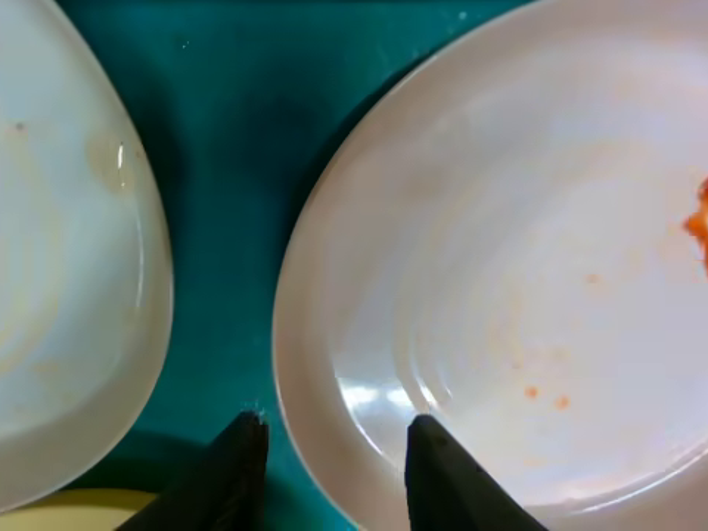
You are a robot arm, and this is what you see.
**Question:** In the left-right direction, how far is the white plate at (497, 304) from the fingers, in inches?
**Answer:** It comes to 2.0 inches right.

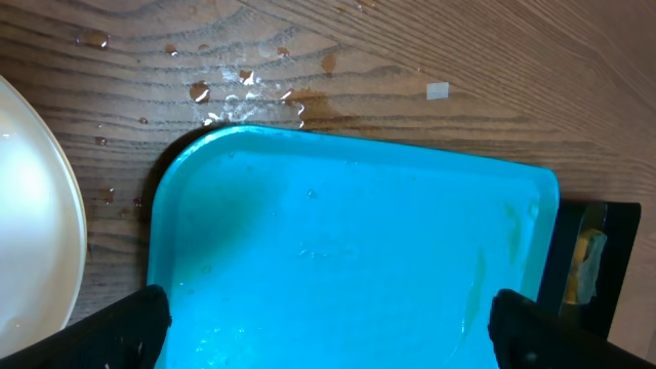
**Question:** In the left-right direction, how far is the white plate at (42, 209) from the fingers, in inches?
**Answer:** It comes to 4.8 inches left.

